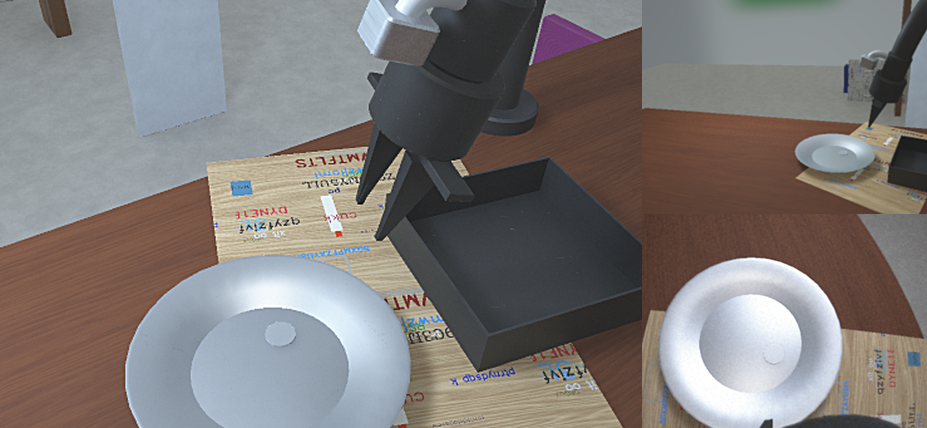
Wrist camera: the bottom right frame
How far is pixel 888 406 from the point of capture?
246 mm

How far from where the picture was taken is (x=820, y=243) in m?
0.33

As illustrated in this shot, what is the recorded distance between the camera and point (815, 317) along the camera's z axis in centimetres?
26.3

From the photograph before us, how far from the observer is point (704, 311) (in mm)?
255

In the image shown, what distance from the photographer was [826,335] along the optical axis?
0.831 feet

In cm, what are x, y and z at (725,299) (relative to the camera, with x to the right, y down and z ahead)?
(-7.2, -2.7, 26.6)

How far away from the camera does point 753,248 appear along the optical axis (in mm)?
307

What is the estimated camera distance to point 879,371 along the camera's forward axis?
0.26 meters

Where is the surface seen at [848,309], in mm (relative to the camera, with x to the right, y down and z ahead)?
(85, -16, 289)

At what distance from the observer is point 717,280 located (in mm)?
264

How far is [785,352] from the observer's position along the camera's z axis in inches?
9.89
